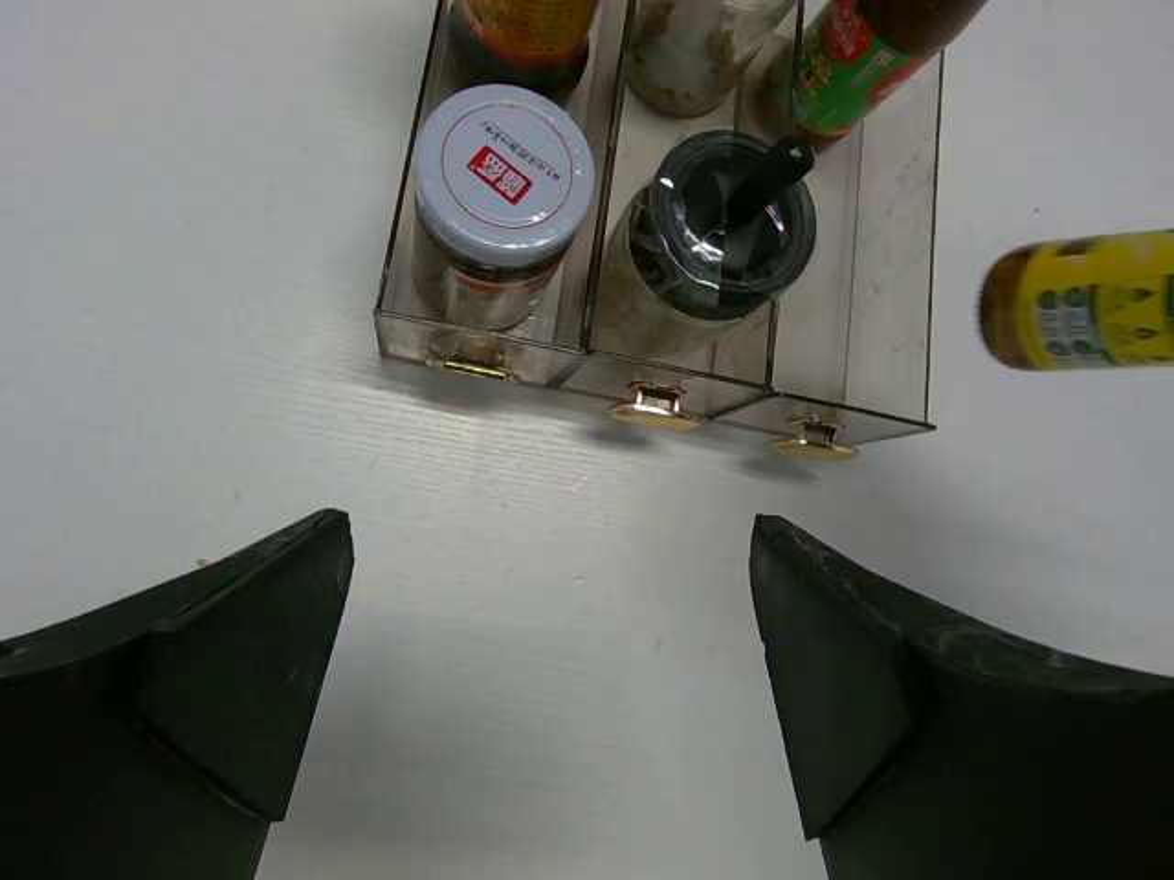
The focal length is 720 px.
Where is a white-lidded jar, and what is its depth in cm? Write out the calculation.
Location: (503, 156)
Opposite edges: (418, 205), (588, 209)
Size in the image = √((588 − 418)² + (209 − 205)²) = 170 px
Physical size ≈ 5.7 cm
Distance from the camera = focal length × physical size ÷ size in the image = 720 × 5.7 ÷ 170 = 24.1 cm
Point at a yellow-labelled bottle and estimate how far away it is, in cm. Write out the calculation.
Location: (1077, 303)
Opposite edges: (1075, 241), (1080, 367)
Size in the image = √((1080 − 1075)² + (367 − 241)²) = 126 px
Physical size ≈ 4.0 cm
Distance from the camera = focal length × physical size ÷ size in the image = 720 × 4.0 ÷ 126 = 22.9 cm
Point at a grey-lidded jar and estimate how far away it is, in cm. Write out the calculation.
Location: (683, 275)
Opposite edges: (633, 200), (747, 314)
Size in the image = √((747 − 633)² + (314 − 200)²) = 161 px
Physical size ≈ 5.6 cm
Distance from the camera = focal length × physical size ÷ size in the image = 720 × 5.6 ÷ 161 = 25.0 cm
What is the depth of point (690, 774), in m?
0.331
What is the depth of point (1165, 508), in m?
0.420
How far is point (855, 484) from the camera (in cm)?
37.1
